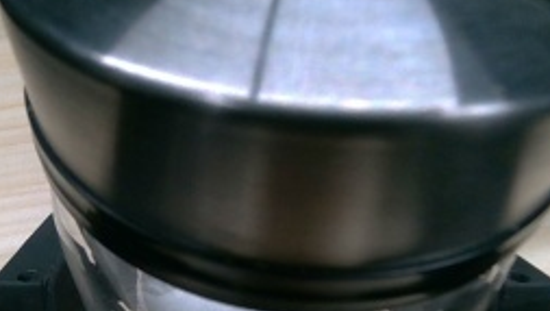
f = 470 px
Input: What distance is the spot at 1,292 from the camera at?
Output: About 2.6 inches
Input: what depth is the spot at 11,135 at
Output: About 7.2 inches
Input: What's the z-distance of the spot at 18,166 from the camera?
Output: About 6.7 inches
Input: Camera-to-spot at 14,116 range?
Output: About 7.6 inches
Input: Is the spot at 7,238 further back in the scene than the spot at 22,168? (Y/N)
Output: N
